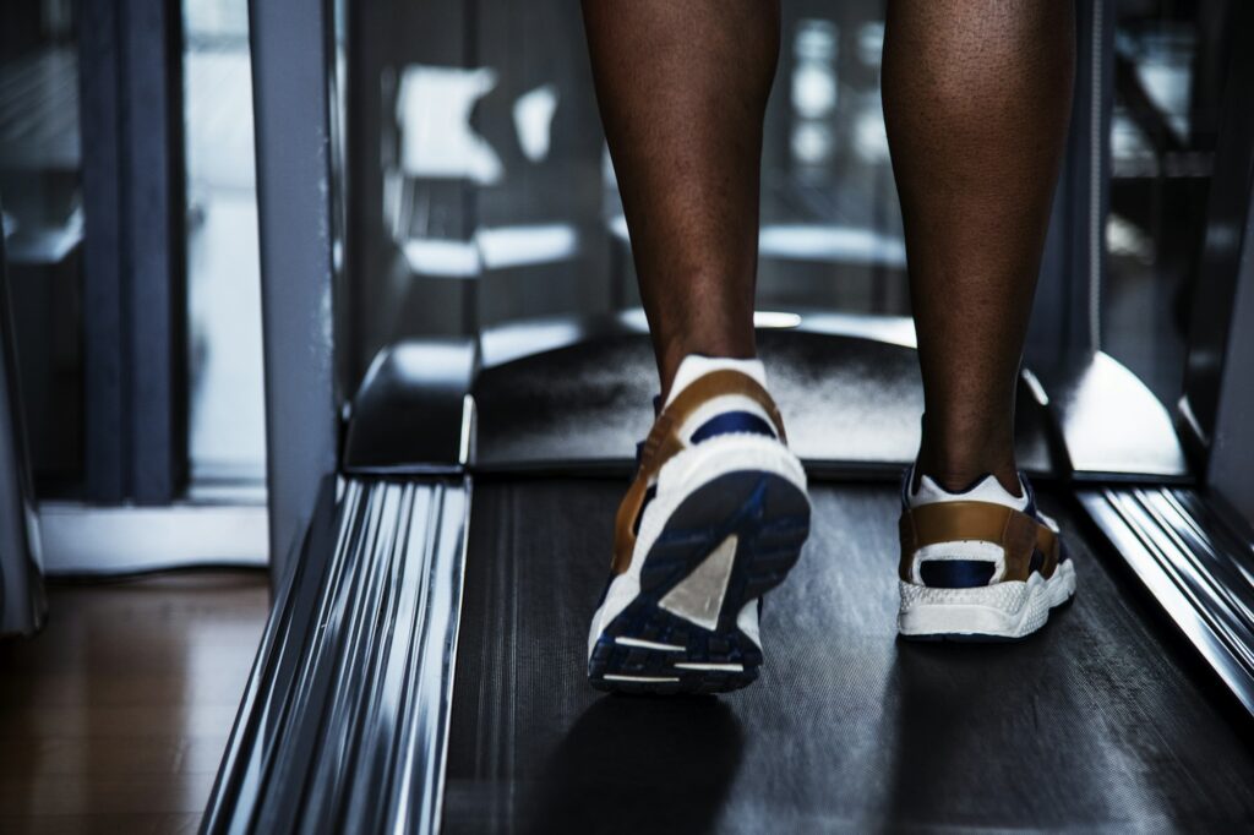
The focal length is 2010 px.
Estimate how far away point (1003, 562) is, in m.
1.353
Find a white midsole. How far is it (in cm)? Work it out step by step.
Location: (681, 489)
Edges: (588, 655), (762, 436)
Apparent size = sqrt((762 - 588)^2 + (655 - 436)^2) = 280 px
Actual size ≈ 15.7 cm
Depth = focal length * actual size / apparent size = 2010 * 15.7 / 280 = 112.7 cm
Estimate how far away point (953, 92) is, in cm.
128.7
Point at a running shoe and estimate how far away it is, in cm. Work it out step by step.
Location: (701, 539)
Edges: (659, 692), (748, 361)
Apparent size = sqrt((748 - 659)^2 + (692 - 361)^2) = 343 px
Actual size ≈ 19.8 cm
Depth = focal length * actual size / apparent size = 2010 * 19.8 / 343 = 116.0 cm
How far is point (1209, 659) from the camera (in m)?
1.360
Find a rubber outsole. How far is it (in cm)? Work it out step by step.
Location: (674, 561)
Edges: (631, 691), (784, 478)
Apparent size = sqrt((784 - 631)^2 + (691 - 478)^2) = 262 px
Actual size ≈ 15.1 cm
Depth = focal length * actual size / apparent size = 2010 * 15.1 / 262 = 115.8 cm
